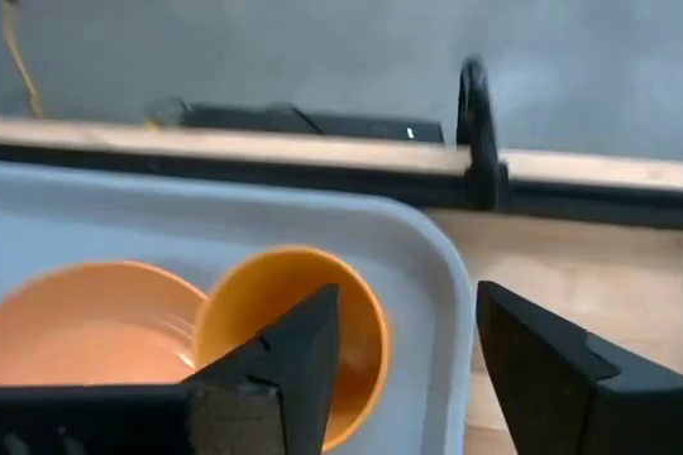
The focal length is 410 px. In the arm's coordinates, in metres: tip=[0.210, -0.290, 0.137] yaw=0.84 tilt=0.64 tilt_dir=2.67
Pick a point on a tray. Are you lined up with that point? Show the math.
Tray: pixel (51, 216)
Going straight down, the gripper lands at: (437, 319)
Error right in the image ≈ -0.290 m
Error up in the image ≈ 0.079 m
Image right, in the arm's axes = (cos(yaw), sin(yaw)) = (cos(0.84), sin(0.84)) = (0.667, 0.745)
Image up, in the arm's axes = (-sin(yaw), cos(yaw)) = (-0.745, 0.667)
Move = error right × image right + error up × image up = -0.290 × (0.667, 0.745) + 0.079 × (-0.745, 0.667) = (-0.252, -0.163) m
Target = tip + move = (0.210, -0.290) + (-0.252, -0.163) = (-0.042, -0.453) m
Length of the move = √((-0.252)² + (-0.163)²) = 0.300 m
Lined up (within 0.02 m)? 0.300 ≥ 0.02, so no
